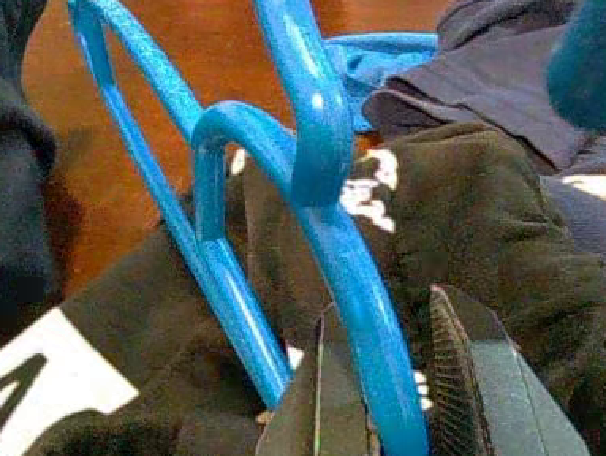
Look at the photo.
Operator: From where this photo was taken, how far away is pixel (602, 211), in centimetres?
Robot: 21.9 centimetres
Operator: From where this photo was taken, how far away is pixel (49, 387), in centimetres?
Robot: 18.9 centimetres
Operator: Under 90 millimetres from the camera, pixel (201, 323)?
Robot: no
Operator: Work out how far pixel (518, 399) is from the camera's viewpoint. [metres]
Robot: 0.075 metres
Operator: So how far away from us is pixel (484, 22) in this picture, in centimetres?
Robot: 32.3 centimetres
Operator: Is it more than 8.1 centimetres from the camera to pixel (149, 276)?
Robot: yes
